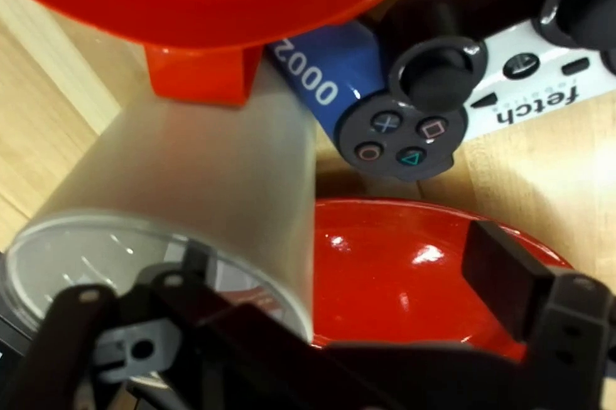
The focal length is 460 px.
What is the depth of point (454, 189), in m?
0.242
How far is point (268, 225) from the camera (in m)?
0.131
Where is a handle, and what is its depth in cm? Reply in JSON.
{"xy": [202, 74], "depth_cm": 14.2}
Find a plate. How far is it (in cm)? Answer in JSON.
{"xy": [382, 284], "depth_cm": 30.7}
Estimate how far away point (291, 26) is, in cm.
11.7
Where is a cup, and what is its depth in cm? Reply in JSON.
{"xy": [206, 166], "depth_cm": 13.3}
